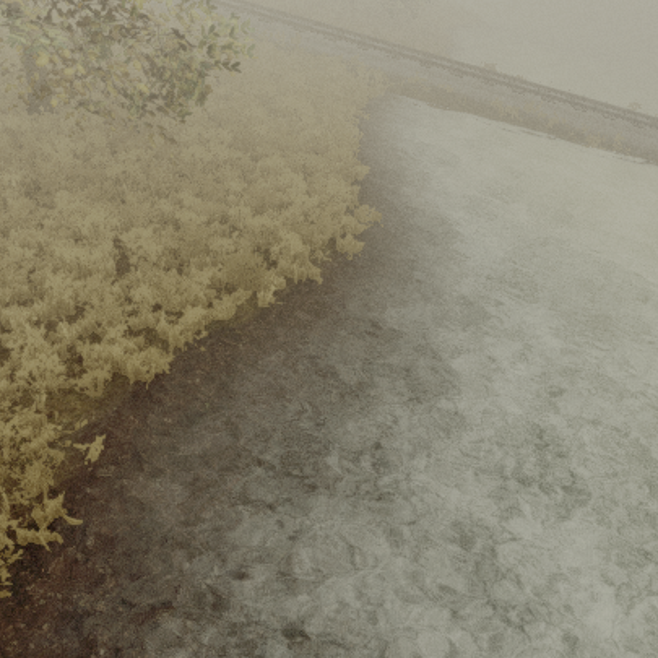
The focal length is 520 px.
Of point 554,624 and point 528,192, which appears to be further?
point 528,192

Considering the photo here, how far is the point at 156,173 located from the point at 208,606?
8.07m

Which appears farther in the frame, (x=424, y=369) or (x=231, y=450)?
(x=424, y=369)

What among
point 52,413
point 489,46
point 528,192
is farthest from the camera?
point 489,46

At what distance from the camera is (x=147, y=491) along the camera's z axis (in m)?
6.16

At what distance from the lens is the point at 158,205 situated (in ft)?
33.4

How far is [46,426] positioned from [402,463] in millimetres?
4289

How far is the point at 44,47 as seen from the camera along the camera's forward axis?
27.0 feet

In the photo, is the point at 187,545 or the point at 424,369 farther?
the point at 424,369

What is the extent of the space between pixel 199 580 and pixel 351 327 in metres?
4.55

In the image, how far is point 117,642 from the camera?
5.02 metres

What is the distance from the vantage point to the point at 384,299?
31.6 feet

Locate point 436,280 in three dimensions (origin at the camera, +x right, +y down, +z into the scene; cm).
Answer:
(225, -101, 1045)

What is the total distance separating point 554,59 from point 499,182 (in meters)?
28.8

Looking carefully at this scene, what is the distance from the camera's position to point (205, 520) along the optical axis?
19.6ft

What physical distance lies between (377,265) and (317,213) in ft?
5.27

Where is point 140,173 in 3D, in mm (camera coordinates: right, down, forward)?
(-3697, -3159, 11087)

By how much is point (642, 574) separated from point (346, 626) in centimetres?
389

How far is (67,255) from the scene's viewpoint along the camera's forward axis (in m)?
8.24

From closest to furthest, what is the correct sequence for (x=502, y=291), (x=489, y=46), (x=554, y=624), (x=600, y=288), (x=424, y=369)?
1. (x=554, y=624)
2. (x=424, y=369)
3. (x=502, y=291)
4. (x=600, y=288)
5. (x=489, y=46)

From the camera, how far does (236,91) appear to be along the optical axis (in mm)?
15943

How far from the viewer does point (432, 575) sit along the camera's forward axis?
19.2 feet
